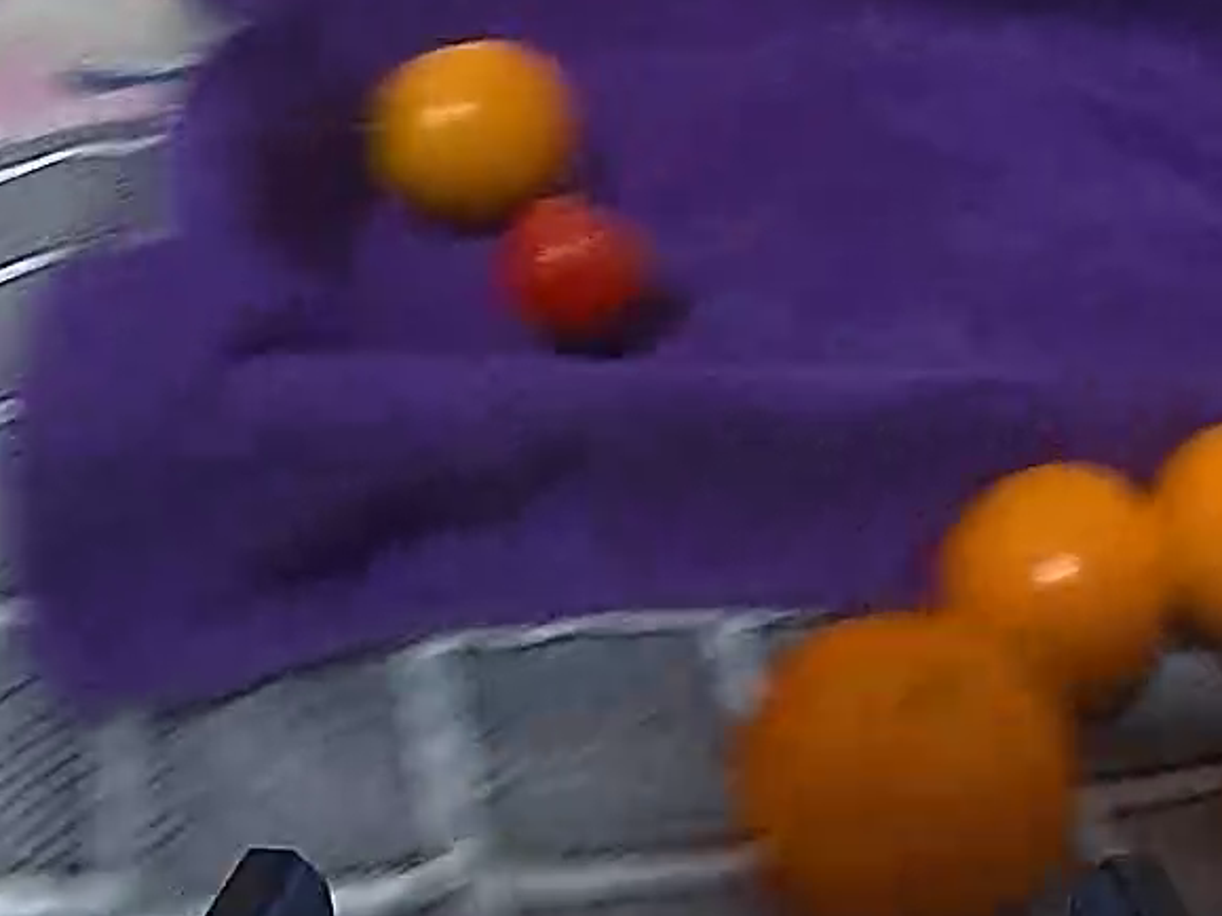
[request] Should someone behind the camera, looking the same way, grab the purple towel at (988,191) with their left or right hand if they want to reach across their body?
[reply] Left
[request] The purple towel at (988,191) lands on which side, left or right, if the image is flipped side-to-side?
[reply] Left
